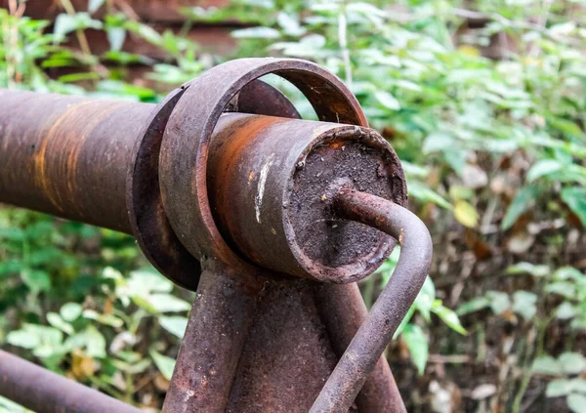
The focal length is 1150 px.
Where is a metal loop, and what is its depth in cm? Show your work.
Position in the image: (202, 126)
Edges: (167, 214), (300, 60)
Apparent span = √((300 − 167)² + (214 − 60)²) = 203 px
Real span ≈ 13.7 cm
Distance from the camera = focal length × real span ÷ apparent span = 1150 × 13.7 ÷ 203 = 77.6 cm
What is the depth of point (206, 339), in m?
0.779
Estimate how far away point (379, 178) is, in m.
0.778
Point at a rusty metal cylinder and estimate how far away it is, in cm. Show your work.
Position in the image: (299, 193)
Edges: (211, 154), (393, 240)
Apparent span = √((393 − 211)² + (240 − 154)²) = 201 px
Real span ≈ 13.2 cm
Distance from the camera = focal length × real span ÷ apparent span = 1150 × 13.2 ÷ 201 = 75.5 cm
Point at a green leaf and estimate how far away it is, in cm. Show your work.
Position in the image: (416, 346)
Edges: (410, 324), (423, 372)
Apparent span = √((423 − 410)² + (372 − 324)²) = 50 px
Real span ≈ 5.4 cm
Distance from the camera = focal length × real span ÷ apparent span = 1150 × 5.4 ÷ 50 = 124.2 cm
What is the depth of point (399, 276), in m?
0.712
